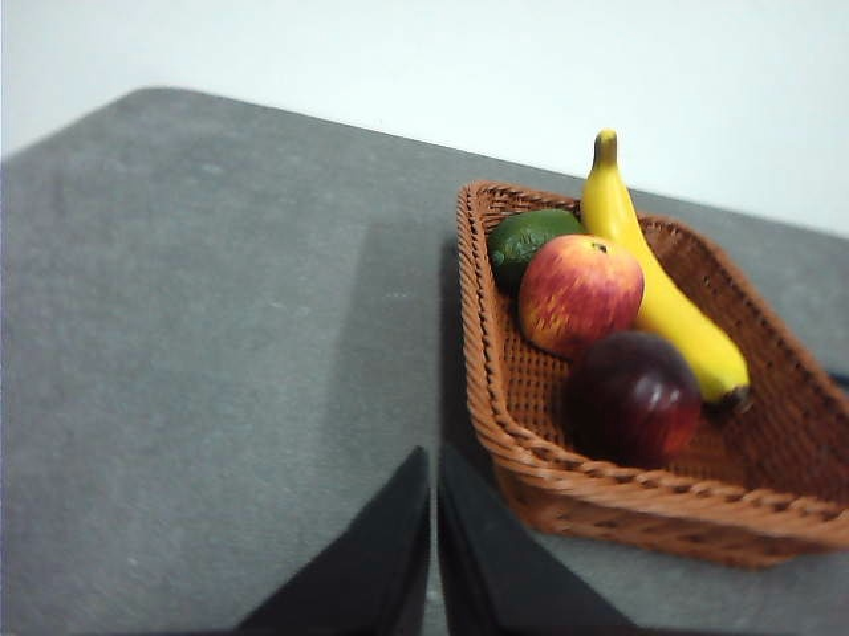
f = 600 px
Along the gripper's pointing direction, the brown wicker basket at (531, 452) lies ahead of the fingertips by 8.2 centimeters.
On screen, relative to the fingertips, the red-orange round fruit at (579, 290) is higher.
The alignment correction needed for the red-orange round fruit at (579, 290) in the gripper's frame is 7.8 centimeters right and 3.0 centimeters down.
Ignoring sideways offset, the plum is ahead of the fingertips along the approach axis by 13.4 centimeters.
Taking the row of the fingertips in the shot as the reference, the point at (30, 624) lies below it.
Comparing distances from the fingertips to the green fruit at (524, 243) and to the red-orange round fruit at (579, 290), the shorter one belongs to the red-orange round fruit.
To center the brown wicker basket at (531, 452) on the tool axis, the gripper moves 3.4 centimeters right and 5.1 centimeters down.
